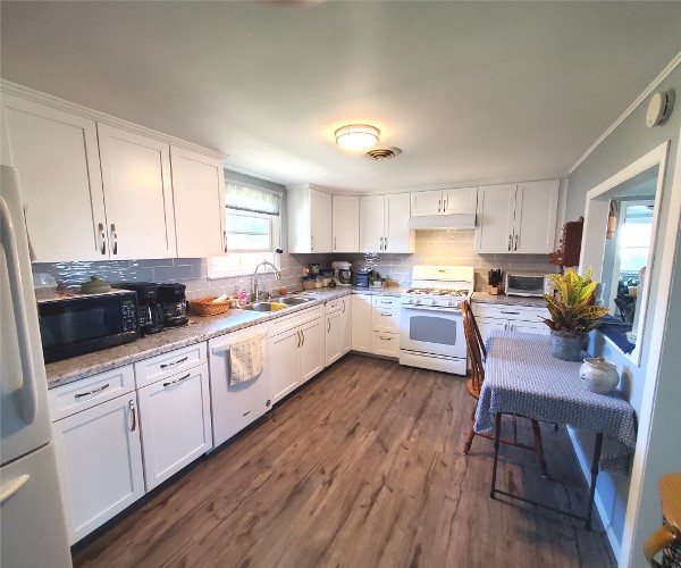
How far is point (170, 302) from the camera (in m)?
2.092
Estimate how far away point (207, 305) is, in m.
2.465
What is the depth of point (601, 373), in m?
1.455
